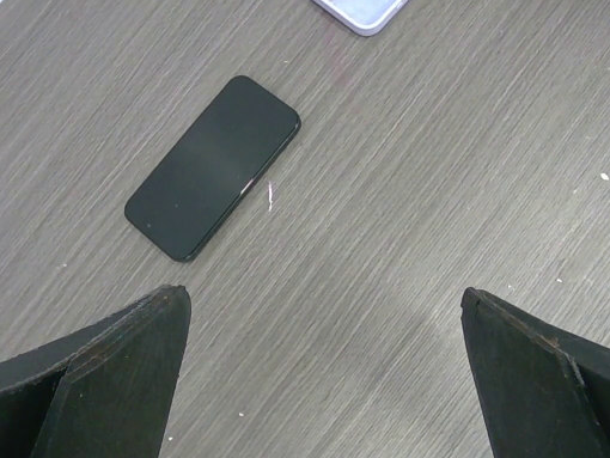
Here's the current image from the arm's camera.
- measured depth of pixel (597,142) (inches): 12.6
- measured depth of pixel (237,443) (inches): 12.9
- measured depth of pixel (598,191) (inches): 12.3
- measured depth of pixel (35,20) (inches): 17.3
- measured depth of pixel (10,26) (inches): 17.5
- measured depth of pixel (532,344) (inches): 3.7
